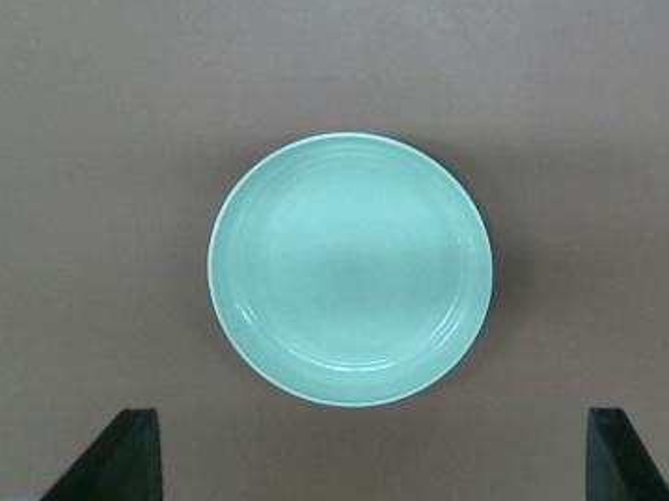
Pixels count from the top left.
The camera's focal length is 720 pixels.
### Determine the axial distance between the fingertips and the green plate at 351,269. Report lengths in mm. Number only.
353

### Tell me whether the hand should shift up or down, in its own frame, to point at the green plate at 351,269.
down

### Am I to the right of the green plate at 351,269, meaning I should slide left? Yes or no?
yes

